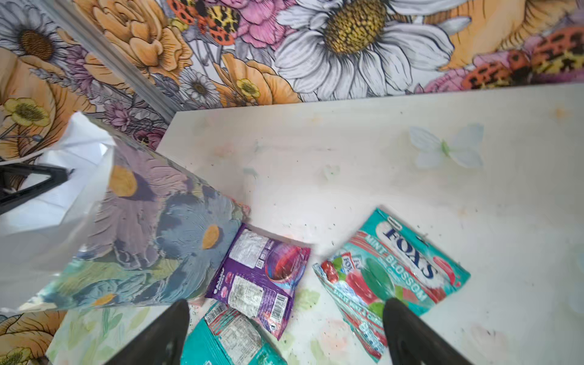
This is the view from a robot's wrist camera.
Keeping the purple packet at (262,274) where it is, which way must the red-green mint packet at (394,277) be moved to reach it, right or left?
Left.
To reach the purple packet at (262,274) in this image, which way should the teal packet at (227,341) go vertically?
Up.
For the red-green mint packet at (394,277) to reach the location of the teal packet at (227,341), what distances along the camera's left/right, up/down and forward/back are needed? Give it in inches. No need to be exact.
Left by 9 inches / down by 4 inches / forward by 2 inches.
